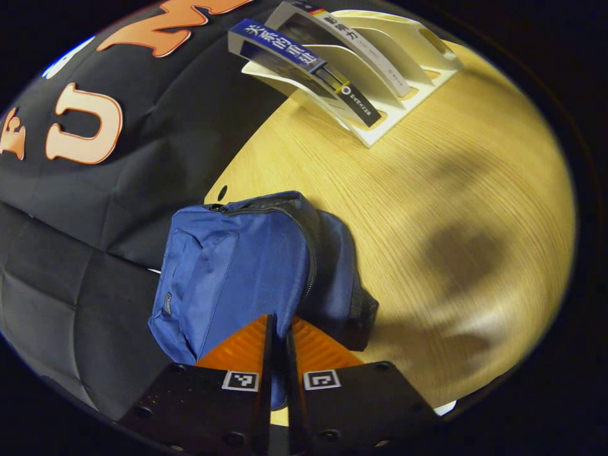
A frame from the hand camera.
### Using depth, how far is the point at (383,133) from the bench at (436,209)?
0.139 meters

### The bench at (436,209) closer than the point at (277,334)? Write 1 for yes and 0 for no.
0

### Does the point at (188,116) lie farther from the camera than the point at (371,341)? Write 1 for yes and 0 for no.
1

